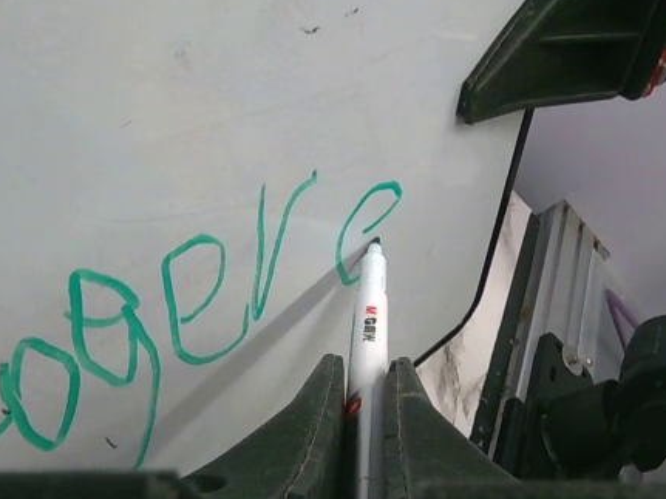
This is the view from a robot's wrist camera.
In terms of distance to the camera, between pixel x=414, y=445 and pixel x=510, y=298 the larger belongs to pixel x=510, y=298.
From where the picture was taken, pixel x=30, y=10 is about 10 cm away.
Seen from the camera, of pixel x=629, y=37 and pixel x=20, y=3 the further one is pixel x=629, y=37.
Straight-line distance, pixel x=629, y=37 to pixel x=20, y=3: 20 cm.
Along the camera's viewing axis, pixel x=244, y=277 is 17 cm out.
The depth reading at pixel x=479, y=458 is 8 cm.
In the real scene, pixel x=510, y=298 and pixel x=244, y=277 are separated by 40 cm, point to point.
